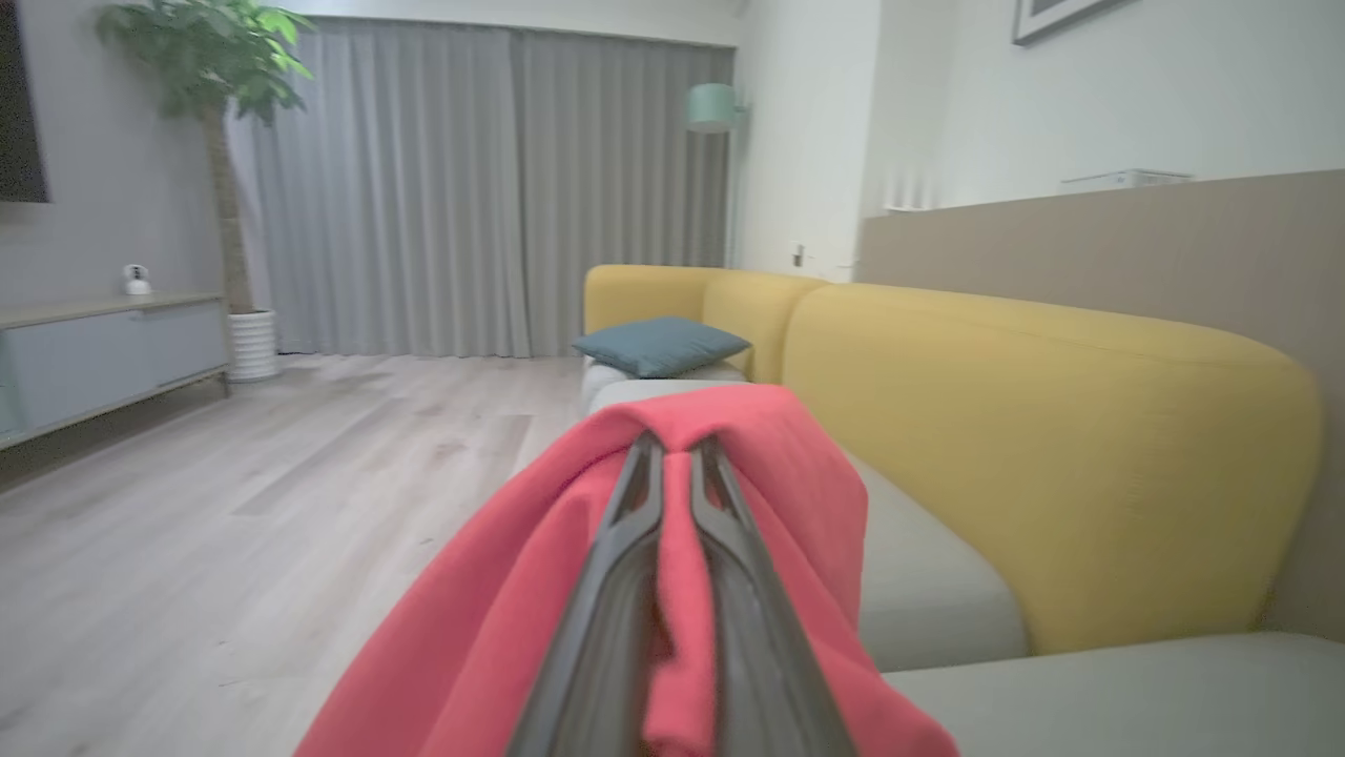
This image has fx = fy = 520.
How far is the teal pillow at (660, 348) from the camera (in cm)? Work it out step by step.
True size ≈ 50.1 cm
Endpoints: (595, 359), (735, 336)
Size in pixels = √((735 − 595)² + (359 − 336)²) = 142 px
Depth = focal length × true size / size in pixels = 520 × 50.1 / 142 = 183.5 cm
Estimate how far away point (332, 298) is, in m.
3.372
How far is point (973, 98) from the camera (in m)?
1.596
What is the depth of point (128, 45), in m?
2.113
